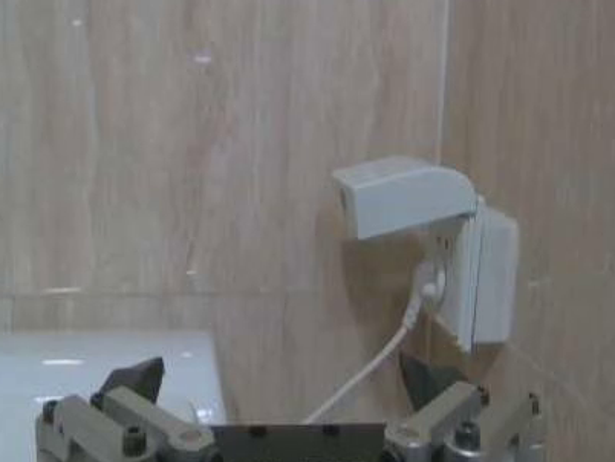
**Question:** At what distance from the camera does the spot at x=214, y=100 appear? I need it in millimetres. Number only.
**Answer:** 496

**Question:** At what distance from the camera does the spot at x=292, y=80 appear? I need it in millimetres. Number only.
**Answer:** 506

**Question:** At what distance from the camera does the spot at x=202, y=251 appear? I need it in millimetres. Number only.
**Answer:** 527

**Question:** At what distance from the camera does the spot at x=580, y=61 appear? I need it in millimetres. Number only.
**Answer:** 411

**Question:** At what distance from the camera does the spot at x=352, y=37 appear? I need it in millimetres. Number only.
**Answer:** 514

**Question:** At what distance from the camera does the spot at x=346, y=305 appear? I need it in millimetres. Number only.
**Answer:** 548

